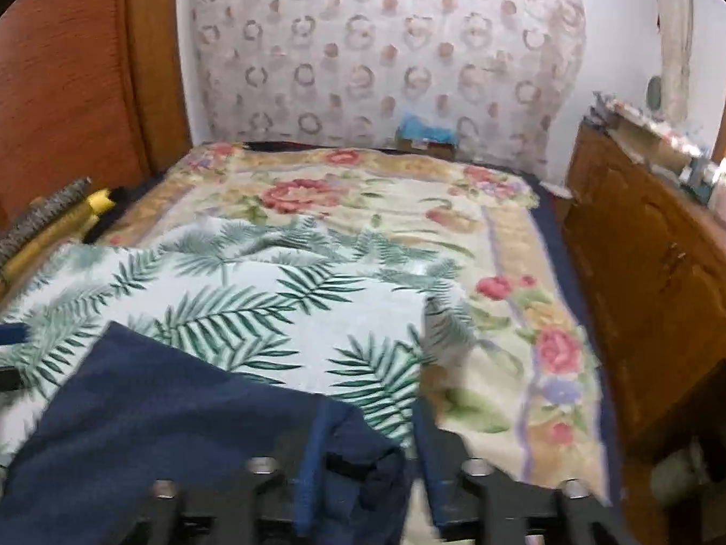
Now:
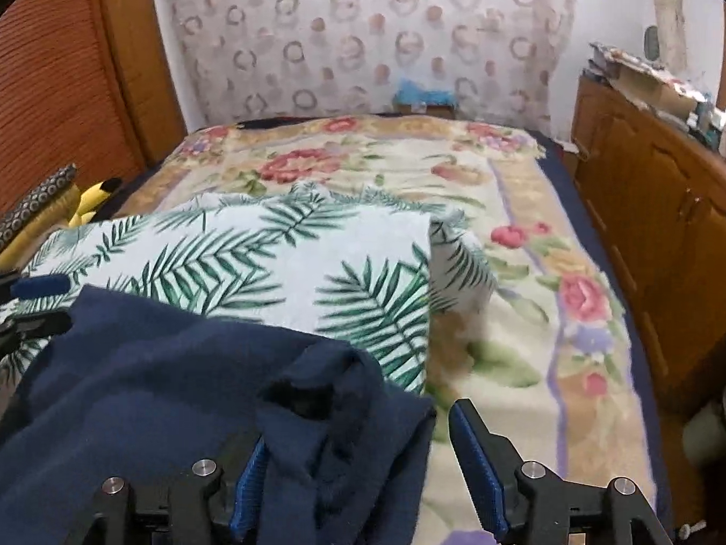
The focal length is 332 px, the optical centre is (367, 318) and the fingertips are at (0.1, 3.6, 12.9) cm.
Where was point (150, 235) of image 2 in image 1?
[170, 277]
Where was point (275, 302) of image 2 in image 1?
[293, 367]
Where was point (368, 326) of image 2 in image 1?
[370, 396]
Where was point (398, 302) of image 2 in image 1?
[394, 377]
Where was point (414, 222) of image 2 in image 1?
[412, 301]
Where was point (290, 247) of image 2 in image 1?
[305, 315]
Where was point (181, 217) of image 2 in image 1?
[201, 264]
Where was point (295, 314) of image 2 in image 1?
[310, 380]
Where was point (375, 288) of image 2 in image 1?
[376, 363]
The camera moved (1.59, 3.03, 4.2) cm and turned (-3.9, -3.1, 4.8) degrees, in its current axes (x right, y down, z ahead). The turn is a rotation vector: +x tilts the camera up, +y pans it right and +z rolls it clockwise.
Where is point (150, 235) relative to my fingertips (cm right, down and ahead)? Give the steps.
Match in image 1: (170, 277)
Lens distortion: too large to triangulate
Estimated depth ≈ 24.3 cm
Right of the camera ≈ -19.3 cm
Down from the camera ≈ -7.3 cm
From the fingertips = (right, down, depth) - fingertips = (-19.3, -7.3, 24.3) - (0.1, 3.6, 12.9) = (-19.4, -10.9, 11.4) cm
Between the fingers? no
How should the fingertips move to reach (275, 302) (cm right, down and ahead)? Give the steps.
Match in image 1: (293, 367)
Lens distortion: small
Corrected for the turn = (293, 367) rotated by (3.9, 3.1, -4.8) degrees = (315, 349)
Disparity in y = 349 - 302 = 47 px
Pixels from centre = 349 - 318 = 31 px
Depth = (focal length · move down - pixels from centre · move ahead) / disparity = (332 · 3.03 - 31 · 4.2) / 47 = (1005.96 - 130.2) / 47 = 875.76 / 47 = 18.6 cm
Right of the camera = (x - centre x) · depth / focal length = (275 - 367) · 18.6 / 332 = -5.2 cm
Down from the camera = (y - centre y) · depth / focal length = (302 - 318) · 18.6 / 332 = -0.9 cm
From the fingertips = (right, down, depth) - fingertips = (-5.2, -0.9, 18.6) - (0.1, 3.6, 12.9) = (-5.3, -4.5, 5.7) cm
Between the fingers? no
